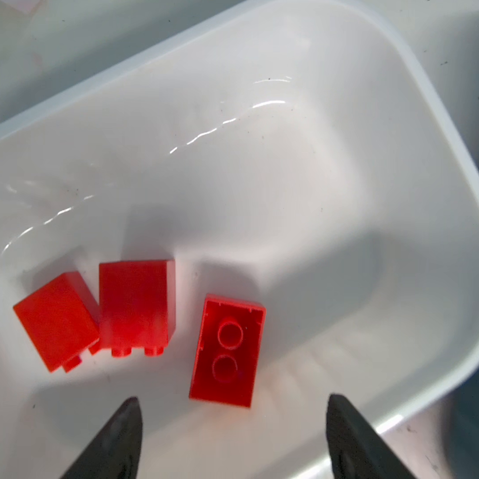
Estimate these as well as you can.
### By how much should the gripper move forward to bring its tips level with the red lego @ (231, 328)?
58mm

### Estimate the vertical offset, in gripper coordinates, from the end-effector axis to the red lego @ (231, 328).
23mm down

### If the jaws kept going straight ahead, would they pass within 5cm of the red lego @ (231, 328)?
yes

